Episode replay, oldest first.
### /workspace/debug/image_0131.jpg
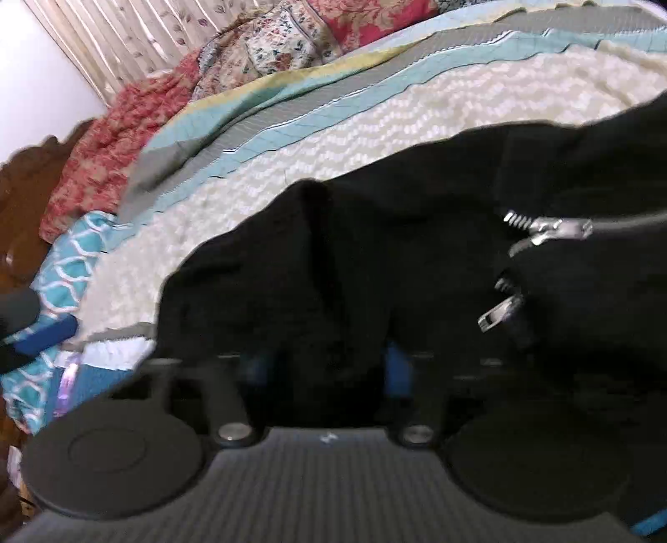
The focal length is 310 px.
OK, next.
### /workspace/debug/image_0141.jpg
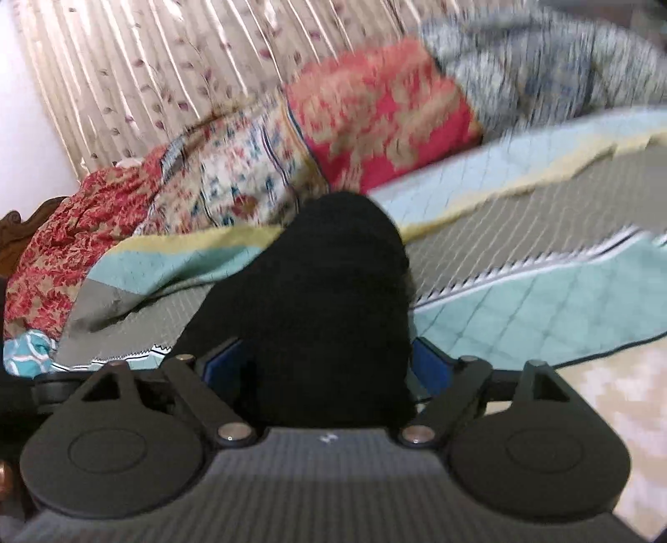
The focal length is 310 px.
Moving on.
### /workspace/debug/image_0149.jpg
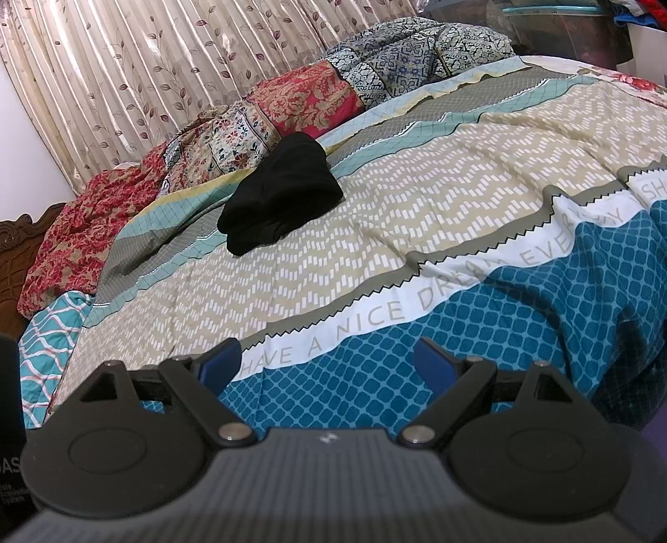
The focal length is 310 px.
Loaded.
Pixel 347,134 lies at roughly 63.9 cm from the camera.
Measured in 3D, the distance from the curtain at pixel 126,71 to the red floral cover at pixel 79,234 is 78.9 cm.
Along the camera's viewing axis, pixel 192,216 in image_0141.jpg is 54.1 cm out.
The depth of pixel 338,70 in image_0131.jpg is 49.5 cm.
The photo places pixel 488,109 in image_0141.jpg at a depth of 37.3 cm.
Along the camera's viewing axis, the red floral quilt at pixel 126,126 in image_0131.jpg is 83.8 cm out.
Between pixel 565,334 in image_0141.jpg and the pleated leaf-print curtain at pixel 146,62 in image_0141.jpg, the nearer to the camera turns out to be pixel 565,334 in image_0141.jpg.
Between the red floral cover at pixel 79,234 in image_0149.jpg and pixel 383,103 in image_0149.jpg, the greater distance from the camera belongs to the red floral cover at pixel 79,234 in image_0149.jpg.
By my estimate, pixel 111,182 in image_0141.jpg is 91.0 cm from the camera.
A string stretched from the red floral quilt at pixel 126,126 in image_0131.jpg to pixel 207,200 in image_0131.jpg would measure 77.7 cm.
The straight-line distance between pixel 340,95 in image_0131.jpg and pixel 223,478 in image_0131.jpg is 49.5 cm.
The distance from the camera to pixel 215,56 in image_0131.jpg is 73.6 cm.
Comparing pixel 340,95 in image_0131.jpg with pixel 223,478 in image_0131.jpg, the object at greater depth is pixel 340,95 in image_0131.jpg.
